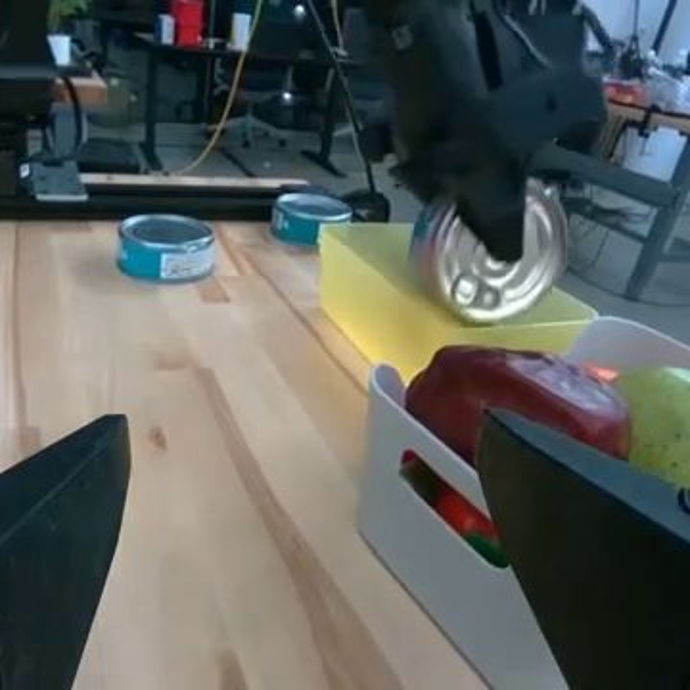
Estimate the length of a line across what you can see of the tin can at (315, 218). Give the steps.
True size: about 8.1 cm
Edge pixels: (273, 218), (349, 218)
Apparent size = 349 - 273 = 76 px
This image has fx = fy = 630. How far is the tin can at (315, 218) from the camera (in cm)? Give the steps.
Distance from the camera = focal length * true size / apparent size = 630 * 8.1 / 76 = 67.1 cm
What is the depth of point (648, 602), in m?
0.07
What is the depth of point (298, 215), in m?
0.64
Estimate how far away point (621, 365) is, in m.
0.35
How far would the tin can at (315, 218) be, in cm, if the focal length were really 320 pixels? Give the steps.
Distance from the camera = focal length * true size / apparent size = 320 * 8.1 / 76 = 34.1 cm
